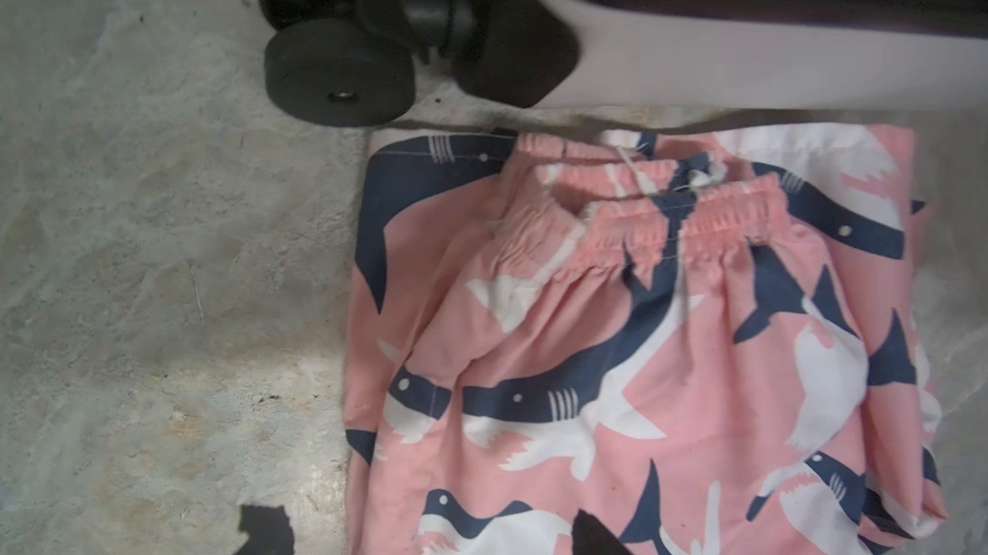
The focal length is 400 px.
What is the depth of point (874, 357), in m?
0.19
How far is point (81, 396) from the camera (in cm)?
16.5
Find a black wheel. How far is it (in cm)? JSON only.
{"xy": [336, 71], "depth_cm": 13.9}
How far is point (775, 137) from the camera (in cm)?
19.1
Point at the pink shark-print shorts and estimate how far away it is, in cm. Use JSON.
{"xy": [635, 341], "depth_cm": 16.6}
